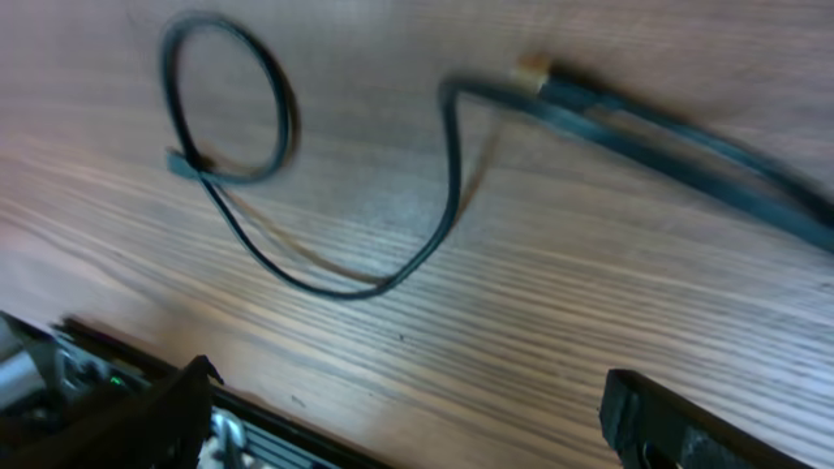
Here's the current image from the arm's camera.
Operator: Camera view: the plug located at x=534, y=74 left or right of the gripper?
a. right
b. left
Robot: a
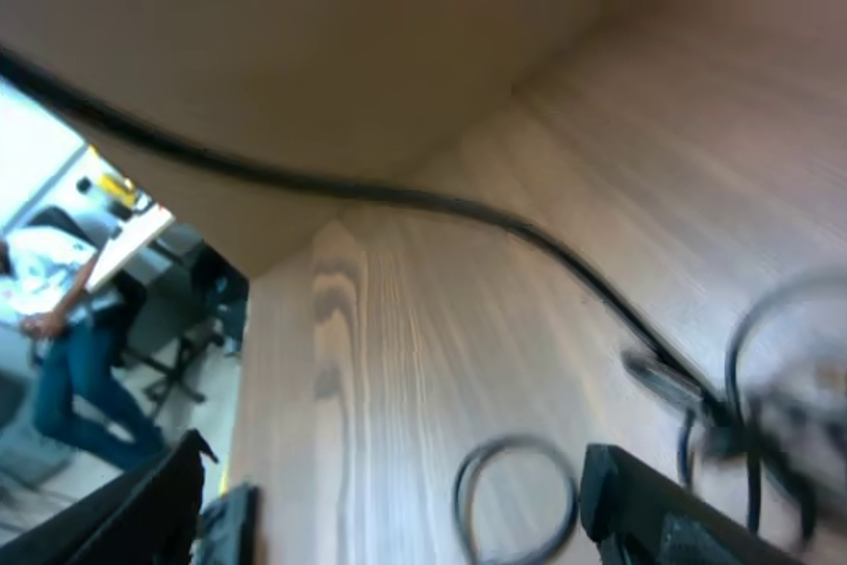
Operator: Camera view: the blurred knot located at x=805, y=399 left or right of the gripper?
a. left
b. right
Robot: b
